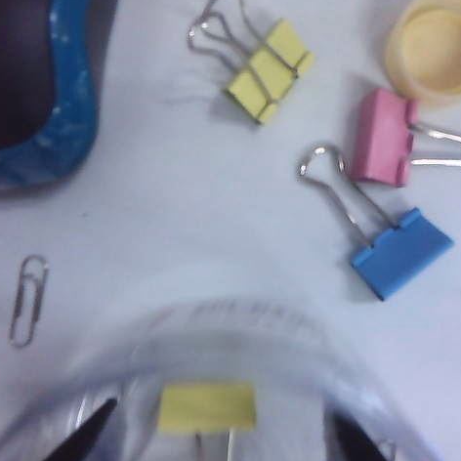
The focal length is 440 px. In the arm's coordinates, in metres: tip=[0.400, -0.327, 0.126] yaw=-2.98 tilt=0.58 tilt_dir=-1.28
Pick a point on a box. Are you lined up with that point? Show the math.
Box: pixel (238, 331)
Where the gripper would land: (244, 363)
Offset right in the image ≈ -0.002 m
Offset up in the image ≈ 0.010 m
Image right, in the arm's axes = (cos(yaw), sin(yaw)) = (cos(-2.98), sin(-2.98)) = (-0.987, -0.161)
Image up, in the arm's axes = (-sin(yaw), cos(yaw)) = (0.161, -0.987)
Move = offset right × image right + offset up × image up = -0.002 × (-0.987, -0.161) + 0.010 × (0.161, -0.987) = (0.004, -0.010) m
New position = tip + move = (0.400, -0.327) + (0.004, -0.010) = (0.404, -0.337) m
Distance to move = √(0.004² + (-0.010)²) = 0.011 m
Lined up (within 0.02 m)? 0.011 < 0.02, so yes
